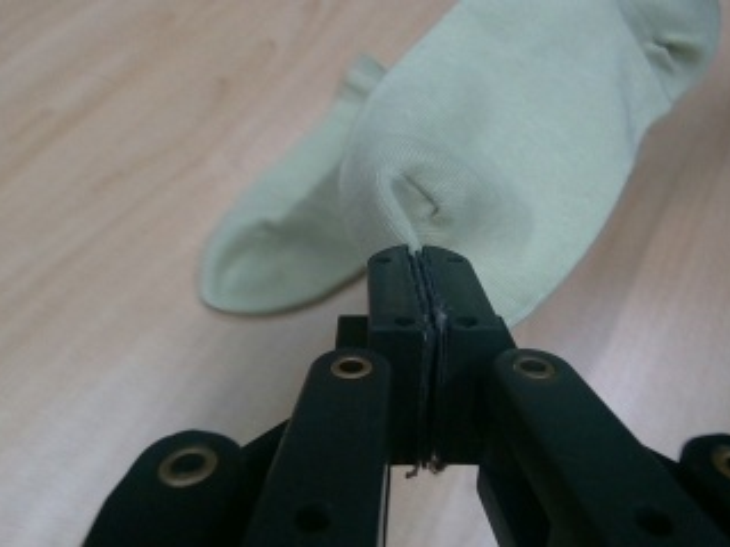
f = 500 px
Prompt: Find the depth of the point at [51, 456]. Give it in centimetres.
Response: Around 19.3 cm.

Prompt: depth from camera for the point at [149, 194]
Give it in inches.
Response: Around 9.8 in.

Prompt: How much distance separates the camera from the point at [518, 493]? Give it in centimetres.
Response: Around 6.8 cm.

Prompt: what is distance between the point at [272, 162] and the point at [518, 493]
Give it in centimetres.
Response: Around 22.7 cm.

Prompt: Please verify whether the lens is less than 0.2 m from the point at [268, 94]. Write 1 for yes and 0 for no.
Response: 0

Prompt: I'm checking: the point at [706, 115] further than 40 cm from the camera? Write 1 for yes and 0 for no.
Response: 0

